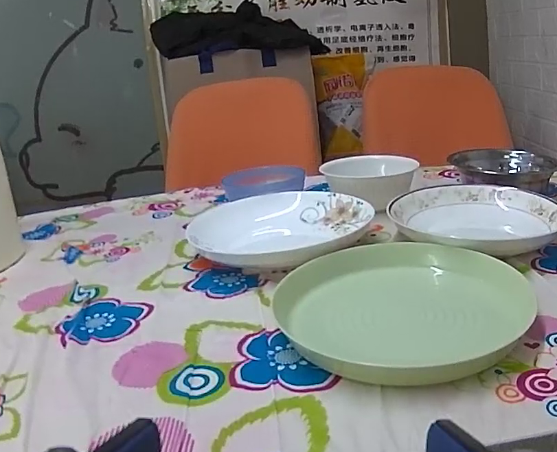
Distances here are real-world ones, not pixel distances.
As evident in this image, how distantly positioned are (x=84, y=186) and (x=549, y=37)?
5.133 feet

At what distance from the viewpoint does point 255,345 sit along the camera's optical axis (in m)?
0.331

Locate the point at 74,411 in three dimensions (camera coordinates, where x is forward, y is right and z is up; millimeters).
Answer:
(278, -125, -108)

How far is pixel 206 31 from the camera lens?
1.400 meters

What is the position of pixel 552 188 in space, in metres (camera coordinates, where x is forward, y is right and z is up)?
(0.613, 0.361, 0.061)

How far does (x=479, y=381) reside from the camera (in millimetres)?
263

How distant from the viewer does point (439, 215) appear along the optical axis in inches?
20.34

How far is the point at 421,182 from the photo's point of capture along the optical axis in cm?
68.5

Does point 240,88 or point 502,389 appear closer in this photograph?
point 502,389

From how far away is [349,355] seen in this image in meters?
0.305

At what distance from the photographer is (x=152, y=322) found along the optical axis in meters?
0.381

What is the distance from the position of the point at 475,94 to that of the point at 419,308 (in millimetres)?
973

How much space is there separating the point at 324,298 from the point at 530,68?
3.916 feet

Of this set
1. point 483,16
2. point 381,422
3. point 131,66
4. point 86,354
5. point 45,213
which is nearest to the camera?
point 381,422

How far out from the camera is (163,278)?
456 mm

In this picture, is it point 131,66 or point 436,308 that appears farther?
point 131,66

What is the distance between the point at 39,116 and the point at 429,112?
4.386 feet

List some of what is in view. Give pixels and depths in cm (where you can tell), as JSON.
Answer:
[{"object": "drooping flowered tablecloth", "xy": [81, 367], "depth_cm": 32.4}, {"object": "blue bowl", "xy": [262, 182]}, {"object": "green plate", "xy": [404, 310], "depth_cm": 35.2}, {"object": "metal bowl", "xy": [505, 167]}, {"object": "white bowl", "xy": [369, 173]}]
